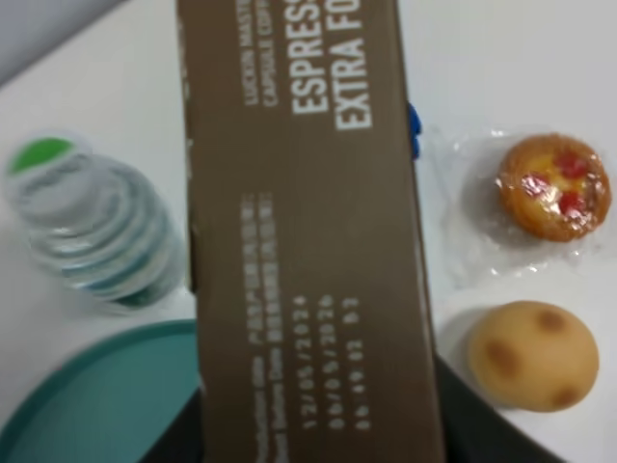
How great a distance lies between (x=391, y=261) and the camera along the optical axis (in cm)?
7.8

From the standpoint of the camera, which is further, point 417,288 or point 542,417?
point 542,417

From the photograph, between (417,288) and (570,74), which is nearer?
(417,288)

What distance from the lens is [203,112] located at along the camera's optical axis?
0.265 feet

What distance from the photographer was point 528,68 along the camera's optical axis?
1.342 feet

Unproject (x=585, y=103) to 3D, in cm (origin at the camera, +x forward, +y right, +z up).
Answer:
(40.6, 19.1, 8.5)

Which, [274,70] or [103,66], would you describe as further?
[103,66]

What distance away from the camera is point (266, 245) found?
79 millimetres

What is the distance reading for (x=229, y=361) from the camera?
7.8 centimetres

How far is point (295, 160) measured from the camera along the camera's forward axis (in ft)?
0.261

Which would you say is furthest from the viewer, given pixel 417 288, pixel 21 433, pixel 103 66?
pixel 103 66

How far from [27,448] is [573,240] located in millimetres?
349

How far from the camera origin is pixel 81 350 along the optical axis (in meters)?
0.345

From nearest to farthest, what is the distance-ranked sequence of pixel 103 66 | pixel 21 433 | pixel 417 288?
pixel 417 288
pixel 21 433
pixel 103 66

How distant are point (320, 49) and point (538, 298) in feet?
1.071

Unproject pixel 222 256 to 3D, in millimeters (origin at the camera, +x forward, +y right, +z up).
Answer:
(79, -11, -4)

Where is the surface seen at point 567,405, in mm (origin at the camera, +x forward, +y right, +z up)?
(322, 141, -97)

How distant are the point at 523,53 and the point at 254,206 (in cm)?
38.7

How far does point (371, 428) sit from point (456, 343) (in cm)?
29.8

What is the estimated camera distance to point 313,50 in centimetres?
8.1

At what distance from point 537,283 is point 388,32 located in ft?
1.065

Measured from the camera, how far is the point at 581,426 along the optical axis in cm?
35.2

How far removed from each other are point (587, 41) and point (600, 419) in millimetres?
255
